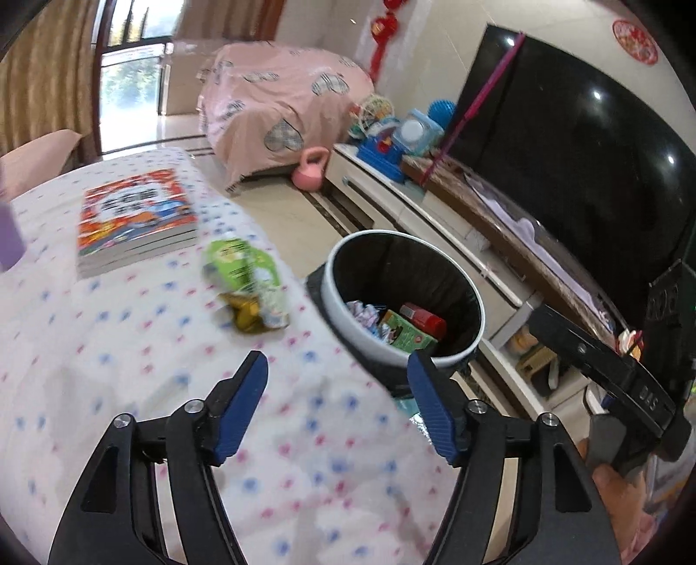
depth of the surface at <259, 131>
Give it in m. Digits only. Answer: 1.131
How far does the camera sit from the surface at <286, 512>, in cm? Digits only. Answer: 13.6
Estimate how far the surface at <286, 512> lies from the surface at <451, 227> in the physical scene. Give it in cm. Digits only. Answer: 98.7
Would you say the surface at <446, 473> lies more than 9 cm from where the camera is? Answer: yes
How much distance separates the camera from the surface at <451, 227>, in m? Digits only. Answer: 0.919
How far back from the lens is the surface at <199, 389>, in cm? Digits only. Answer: 18.6
